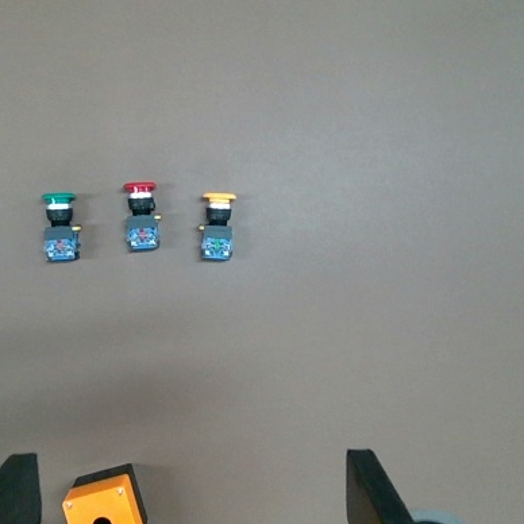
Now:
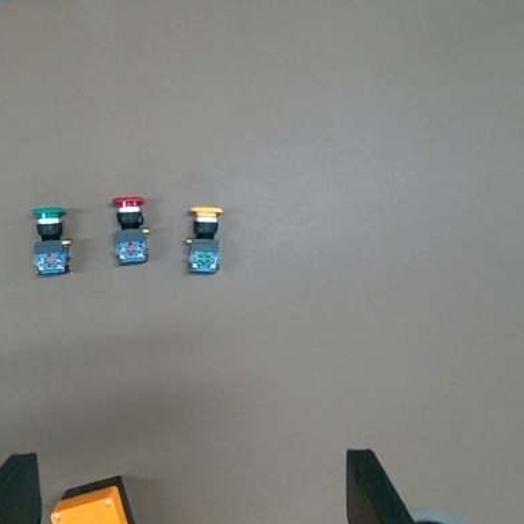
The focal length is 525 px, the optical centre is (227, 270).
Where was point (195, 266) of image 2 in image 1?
[207, 253]
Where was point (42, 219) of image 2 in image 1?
[52, 204]
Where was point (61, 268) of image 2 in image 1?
[71, 254]
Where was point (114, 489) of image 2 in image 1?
[125, 477]
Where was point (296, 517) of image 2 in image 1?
[307, 505]
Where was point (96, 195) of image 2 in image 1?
[107, 180]
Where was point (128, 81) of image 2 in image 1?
[140, 63]
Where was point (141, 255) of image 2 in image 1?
[152, 242]
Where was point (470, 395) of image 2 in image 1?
[483, 384]
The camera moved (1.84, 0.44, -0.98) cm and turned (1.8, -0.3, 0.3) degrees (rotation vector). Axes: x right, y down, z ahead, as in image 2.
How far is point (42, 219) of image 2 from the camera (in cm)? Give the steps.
In image 1: (52, 204)
Lens distortion: small
Corrected for the turn = (52, 204) rotated by (-1.8, 0.3, -0.3) degrees = (55, 222)
Disparity in x = 55 - 42 = 13 px
Pixels from centre = 55 - 227 = -172 px
Depth = (focal length * move right - pixels from centre * move ahead) / disparity = (525 * 1.84 - (-172) * (-0.98)) / 13 = (966 - 168.56) / 13 = 797.44 / 13 = 61.3 cm
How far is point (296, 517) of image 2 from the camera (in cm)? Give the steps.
In image 1: (307, 505)
Lens distortion: small
Corrected for the turn = (307, 505) rotated by (-1.8, 0.3, -0.3) degrees = (312, 525)
Disparity in x = 312 - 296 = 16 px
Pixels from centre = 312 - 227 = 85 px
Depth = (focal length * move right - pixels from centre * move ahead) / disparity = (525 * 1.84 - 85 * (-0.98)) / 16 = (966 - (-83.3)) / 16 = 1049.3 / 16 = 65.6 cm
